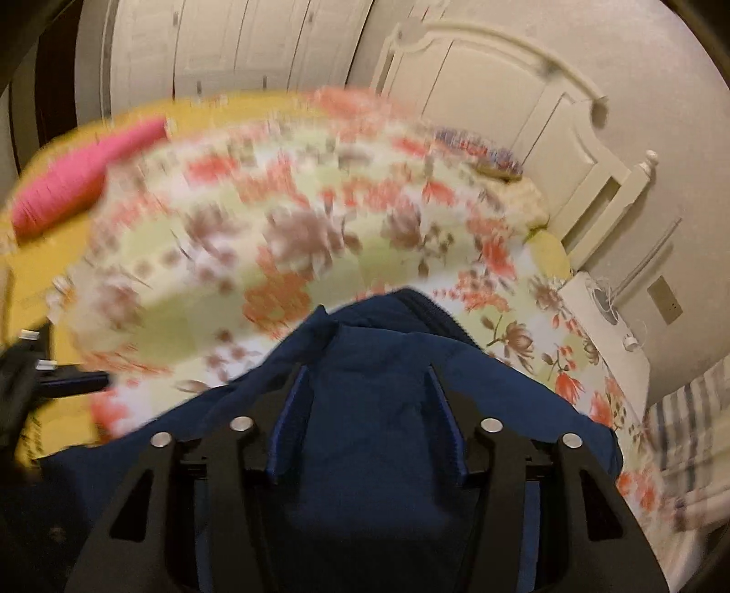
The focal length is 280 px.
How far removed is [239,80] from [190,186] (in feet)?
5.818

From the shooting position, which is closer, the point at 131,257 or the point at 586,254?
the point at 131,257

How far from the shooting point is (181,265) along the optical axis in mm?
207

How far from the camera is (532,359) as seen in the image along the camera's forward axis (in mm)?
292

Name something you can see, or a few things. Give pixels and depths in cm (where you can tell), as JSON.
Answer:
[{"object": "white nightstand", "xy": [597, 317], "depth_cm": 69.1}, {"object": "yellow sheet", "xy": [32, 268]}, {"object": "jacket", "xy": [365, 456]}, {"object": "pink cushion", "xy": [82, 182]}]

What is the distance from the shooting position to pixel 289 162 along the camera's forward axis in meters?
0.308

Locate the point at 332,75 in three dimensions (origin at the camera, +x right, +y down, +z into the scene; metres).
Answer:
(-0.256, -1.669, 1.574)

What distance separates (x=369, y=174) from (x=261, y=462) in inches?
13.22

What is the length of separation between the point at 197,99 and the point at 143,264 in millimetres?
1414

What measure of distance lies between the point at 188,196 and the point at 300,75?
193.1cm

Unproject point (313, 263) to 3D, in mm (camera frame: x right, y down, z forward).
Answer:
(-49, -34, 255)

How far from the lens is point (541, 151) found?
83.5 centimetres

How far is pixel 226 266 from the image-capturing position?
0.220 m

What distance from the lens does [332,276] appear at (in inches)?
10.37

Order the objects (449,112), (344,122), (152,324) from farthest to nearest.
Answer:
(449,112) → (344,122) → (152,324)

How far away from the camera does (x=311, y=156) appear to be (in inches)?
12.88

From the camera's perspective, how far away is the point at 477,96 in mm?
953

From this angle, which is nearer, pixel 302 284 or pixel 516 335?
pixel 302 284
